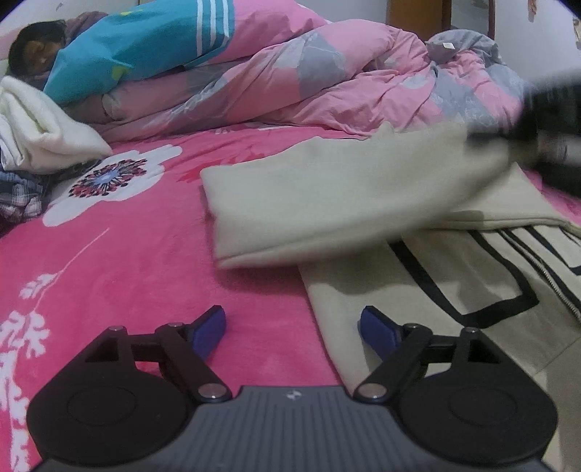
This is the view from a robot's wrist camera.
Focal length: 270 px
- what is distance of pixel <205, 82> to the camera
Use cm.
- 45.3 centimeters
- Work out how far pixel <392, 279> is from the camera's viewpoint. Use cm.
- 18.3 centimeters
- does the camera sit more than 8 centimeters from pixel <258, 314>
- Yes
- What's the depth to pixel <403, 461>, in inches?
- 1.5 inches
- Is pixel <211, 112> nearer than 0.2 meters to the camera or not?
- No
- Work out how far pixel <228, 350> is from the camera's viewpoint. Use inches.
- 5.4 inches
